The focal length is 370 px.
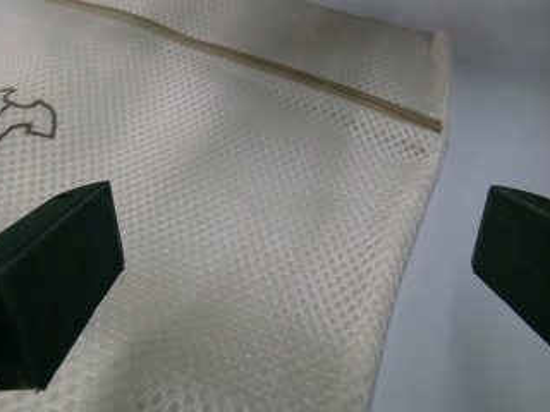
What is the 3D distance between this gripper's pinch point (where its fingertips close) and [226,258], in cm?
5.3

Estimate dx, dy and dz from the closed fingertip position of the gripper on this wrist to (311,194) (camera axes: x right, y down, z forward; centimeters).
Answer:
(0.8, -0.7, 5.9)

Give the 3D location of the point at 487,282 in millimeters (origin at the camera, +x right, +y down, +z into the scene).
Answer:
(52, 19, 91)

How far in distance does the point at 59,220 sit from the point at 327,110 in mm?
149

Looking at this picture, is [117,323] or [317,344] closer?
[117,323]

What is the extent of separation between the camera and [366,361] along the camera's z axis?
12.7cm

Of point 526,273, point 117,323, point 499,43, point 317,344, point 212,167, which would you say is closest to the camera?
point 526,273

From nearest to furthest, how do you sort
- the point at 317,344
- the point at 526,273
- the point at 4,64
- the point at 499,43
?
the point at 526,273
the point at 317,344
the point at 4,64
the point at 499,43

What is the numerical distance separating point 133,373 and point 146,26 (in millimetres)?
195

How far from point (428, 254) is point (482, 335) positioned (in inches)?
1.44

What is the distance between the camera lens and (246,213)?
0.16 metres

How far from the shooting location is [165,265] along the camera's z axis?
0.15m

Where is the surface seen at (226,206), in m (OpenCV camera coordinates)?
(-0.022, 0.000, 0.165)

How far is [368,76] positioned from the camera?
8.17 inches

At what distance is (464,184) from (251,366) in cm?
13.2

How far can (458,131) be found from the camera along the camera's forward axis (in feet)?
0.65

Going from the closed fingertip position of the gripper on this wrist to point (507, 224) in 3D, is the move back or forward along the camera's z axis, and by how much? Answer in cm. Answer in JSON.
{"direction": "back", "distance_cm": 2.8}

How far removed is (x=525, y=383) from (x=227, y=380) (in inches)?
4.27

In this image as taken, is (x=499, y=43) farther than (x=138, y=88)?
Yes

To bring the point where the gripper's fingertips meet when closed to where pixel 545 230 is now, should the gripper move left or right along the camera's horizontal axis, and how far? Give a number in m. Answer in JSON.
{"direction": "right", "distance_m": 0.046}

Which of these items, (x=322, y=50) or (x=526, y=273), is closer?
(x=526, y=273)

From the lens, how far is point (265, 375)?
121 mm

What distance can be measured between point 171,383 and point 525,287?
3.83 inches

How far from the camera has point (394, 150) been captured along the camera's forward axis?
0.605 feet

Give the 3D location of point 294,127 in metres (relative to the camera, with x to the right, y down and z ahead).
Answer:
(0.010, -0.039, 0.188)

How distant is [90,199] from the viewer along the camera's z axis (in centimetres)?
8.0

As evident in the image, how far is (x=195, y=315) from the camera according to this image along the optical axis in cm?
13.4
